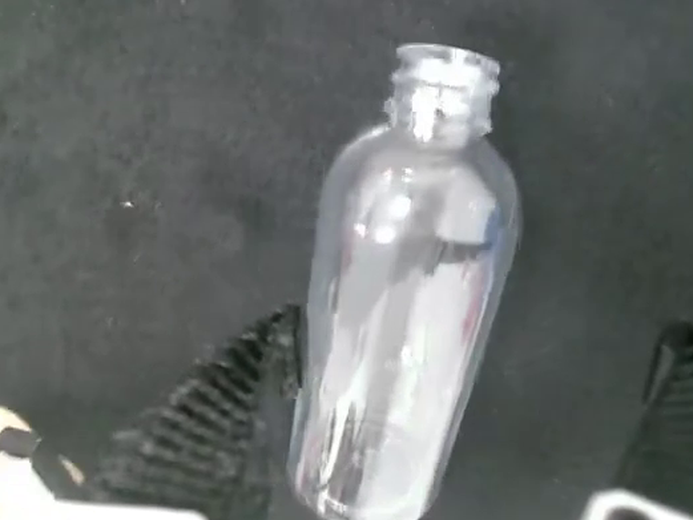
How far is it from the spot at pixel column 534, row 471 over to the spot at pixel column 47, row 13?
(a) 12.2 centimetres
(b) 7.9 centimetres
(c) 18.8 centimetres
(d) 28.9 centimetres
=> (c)
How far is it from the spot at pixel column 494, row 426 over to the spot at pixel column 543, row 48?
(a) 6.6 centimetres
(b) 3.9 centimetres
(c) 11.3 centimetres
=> (c)
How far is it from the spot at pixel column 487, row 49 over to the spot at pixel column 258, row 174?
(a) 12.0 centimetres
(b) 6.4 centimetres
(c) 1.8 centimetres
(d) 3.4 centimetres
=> (b)
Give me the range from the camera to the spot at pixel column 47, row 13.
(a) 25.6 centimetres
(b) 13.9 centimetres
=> (b)
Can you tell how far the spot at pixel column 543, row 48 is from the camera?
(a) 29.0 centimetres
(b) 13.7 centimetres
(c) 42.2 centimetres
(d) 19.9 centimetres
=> (b)
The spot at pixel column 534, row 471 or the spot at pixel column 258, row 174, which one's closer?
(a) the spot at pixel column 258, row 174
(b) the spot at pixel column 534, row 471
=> (a)
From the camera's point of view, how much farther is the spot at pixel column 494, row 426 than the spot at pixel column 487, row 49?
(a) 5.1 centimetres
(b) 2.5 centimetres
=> (a)
